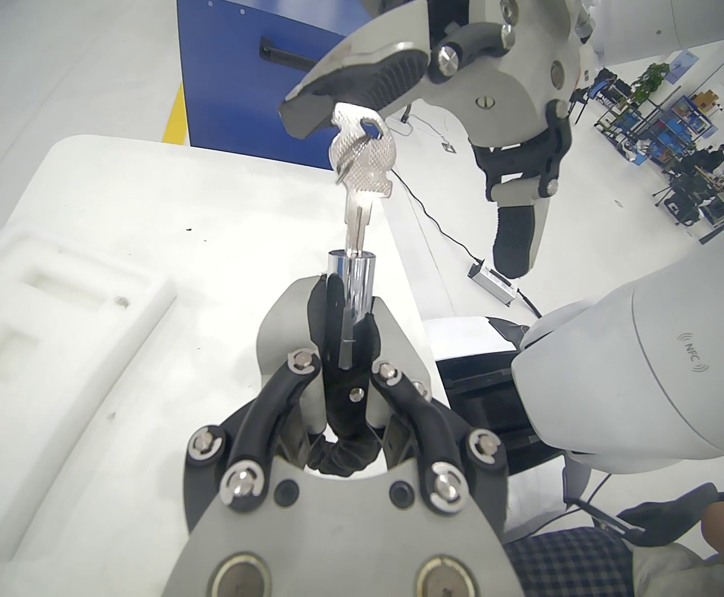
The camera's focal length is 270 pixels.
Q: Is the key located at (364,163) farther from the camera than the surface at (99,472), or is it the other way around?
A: the surface at (99,472)
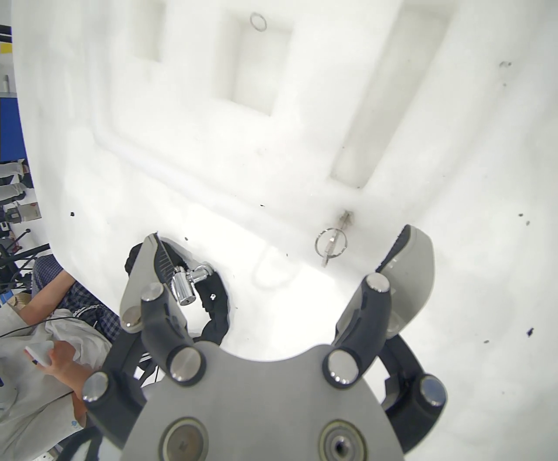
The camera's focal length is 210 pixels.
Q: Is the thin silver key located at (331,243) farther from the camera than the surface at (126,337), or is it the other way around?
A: the thin silver key located at (331,243)
